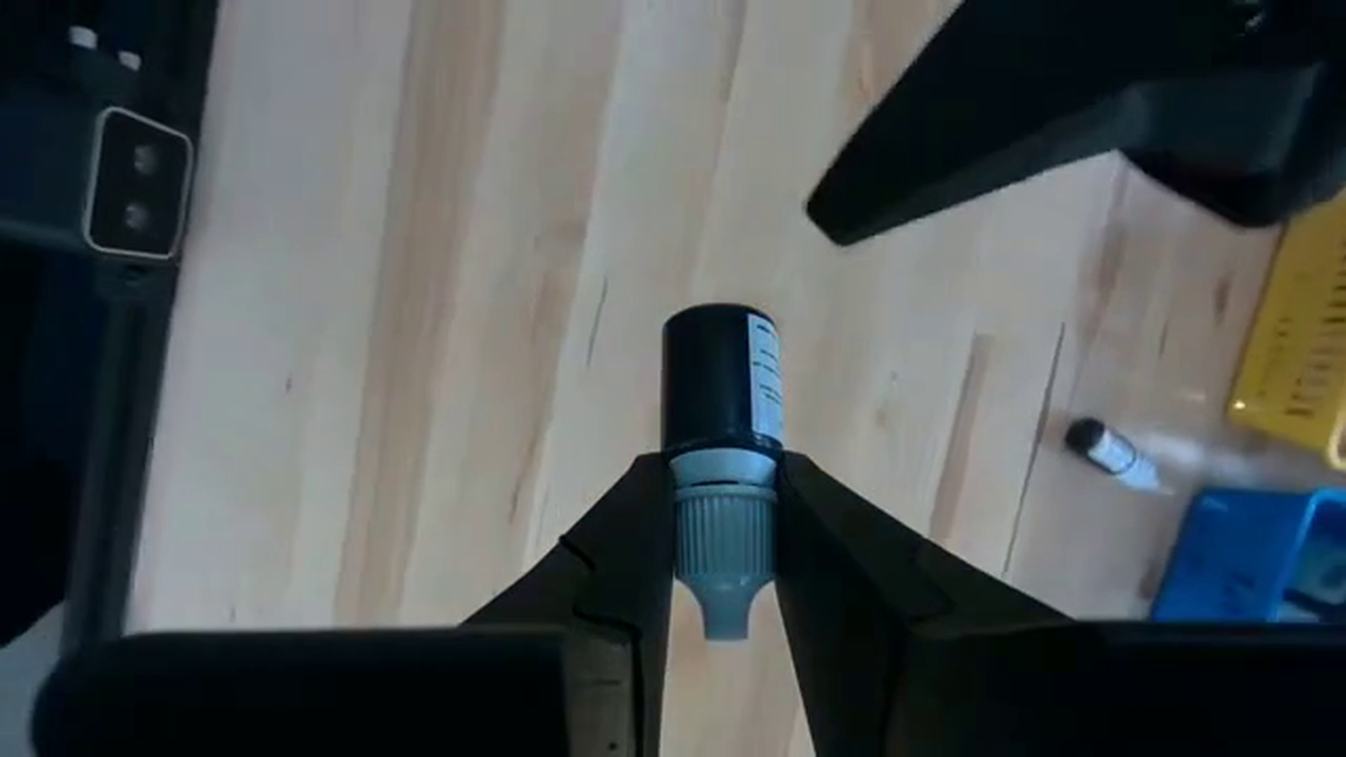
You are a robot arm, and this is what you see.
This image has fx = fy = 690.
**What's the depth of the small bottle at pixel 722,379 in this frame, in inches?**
around 3.9 inches

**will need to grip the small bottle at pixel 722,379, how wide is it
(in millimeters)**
around 14 millimeters

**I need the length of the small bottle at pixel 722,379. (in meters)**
around 0.047 meters

